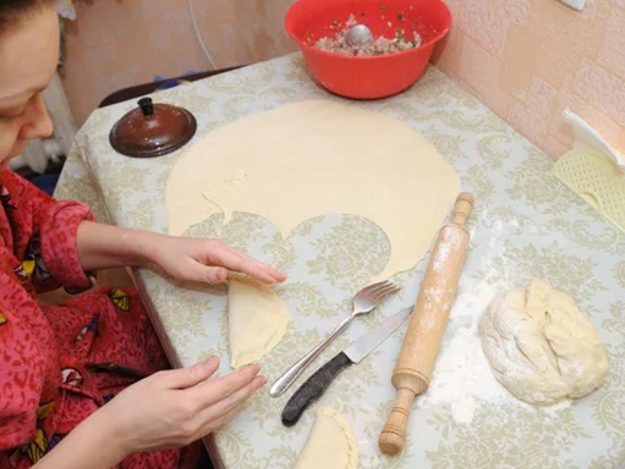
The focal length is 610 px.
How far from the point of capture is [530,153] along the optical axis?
993 millimetres

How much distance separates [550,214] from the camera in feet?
2.91

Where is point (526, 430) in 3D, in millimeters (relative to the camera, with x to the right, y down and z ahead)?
(225, 207, 639)

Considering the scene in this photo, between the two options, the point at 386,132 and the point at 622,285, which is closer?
the point at 622,285

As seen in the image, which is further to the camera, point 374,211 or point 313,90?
point 313,90

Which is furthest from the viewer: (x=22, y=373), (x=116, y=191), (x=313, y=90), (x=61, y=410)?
(x=313, y=90)

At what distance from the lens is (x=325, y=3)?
1.17m

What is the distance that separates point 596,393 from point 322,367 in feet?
0.99

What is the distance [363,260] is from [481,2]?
506 millimetres

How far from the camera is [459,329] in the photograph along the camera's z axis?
741 mm

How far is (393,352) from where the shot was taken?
2.35 ft

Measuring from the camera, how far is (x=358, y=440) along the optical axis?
63cm

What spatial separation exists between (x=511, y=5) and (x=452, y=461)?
0.70 meters

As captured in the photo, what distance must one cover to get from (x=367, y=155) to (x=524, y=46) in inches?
11.6

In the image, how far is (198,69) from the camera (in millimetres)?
2327

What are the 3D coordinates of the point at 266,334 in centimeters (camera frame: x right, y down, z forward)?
(-6, 12, 74)

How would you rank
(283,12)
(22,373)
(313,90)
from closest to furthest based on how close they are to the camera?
(22,373), (313,90), (283,12)

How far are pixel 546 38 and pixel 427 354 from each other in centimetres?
54

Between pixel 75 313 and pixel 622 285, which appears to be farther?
pixel 75 313

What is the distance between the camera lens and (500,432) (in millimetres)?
638

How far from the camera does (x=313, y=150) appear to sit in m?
1.02

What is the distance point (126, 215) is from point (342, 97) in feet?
1.50

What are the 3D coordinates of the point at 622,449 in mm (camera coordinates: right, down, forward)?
(318, 221, 625)
